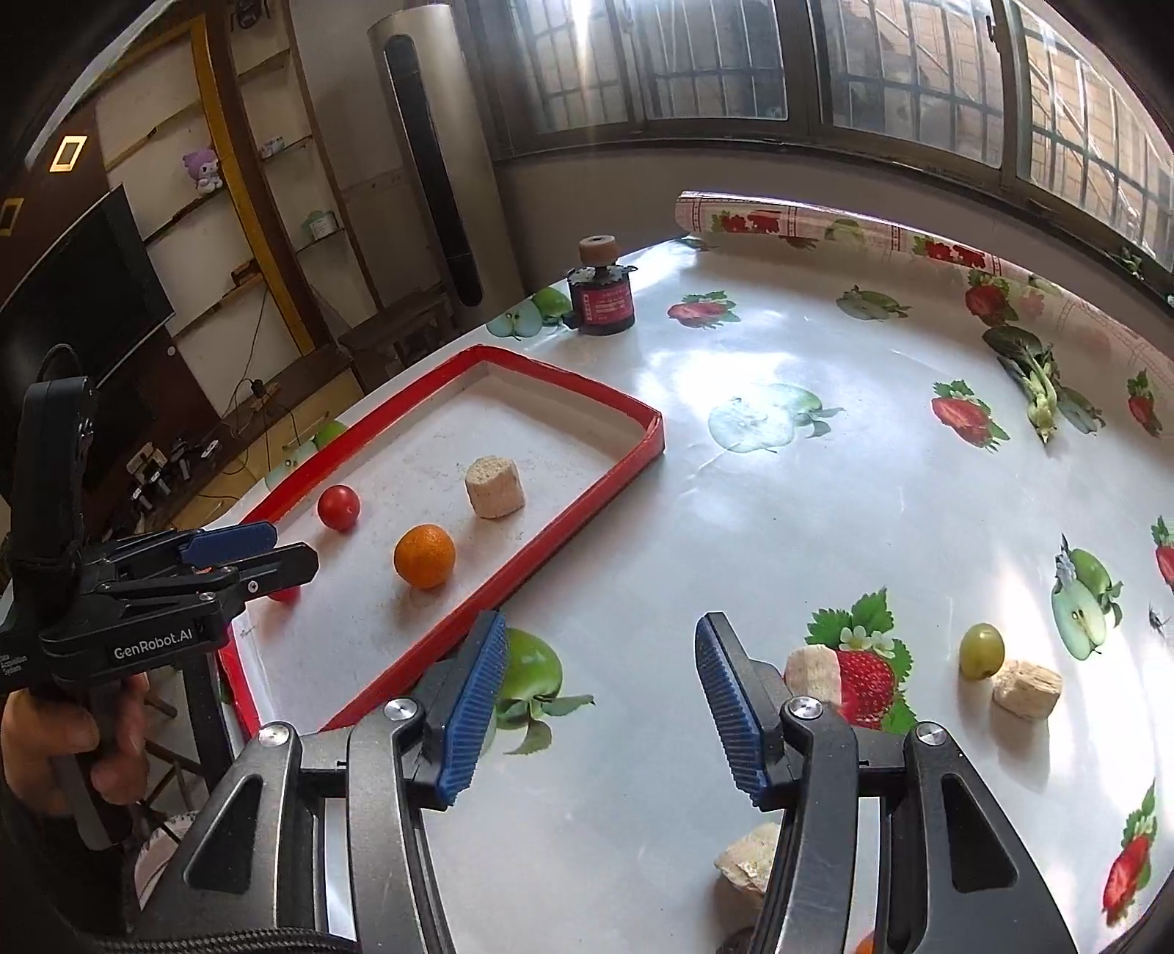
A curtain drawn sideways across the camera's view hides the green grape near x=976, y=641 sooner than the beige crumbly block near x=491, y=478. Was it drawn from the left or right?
right
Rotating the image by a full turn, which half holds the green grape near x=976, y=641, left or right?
right
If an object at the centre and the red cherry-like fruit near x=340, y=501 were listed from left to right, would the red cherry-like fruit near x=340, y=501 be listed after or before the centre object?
before
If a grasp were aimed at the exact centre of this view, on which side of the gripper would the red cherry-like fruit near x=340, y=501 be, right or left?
left
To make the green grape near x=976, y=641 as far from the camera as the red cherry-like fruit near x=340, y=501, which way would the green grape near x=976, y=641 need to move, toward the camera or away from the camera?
away from the camera
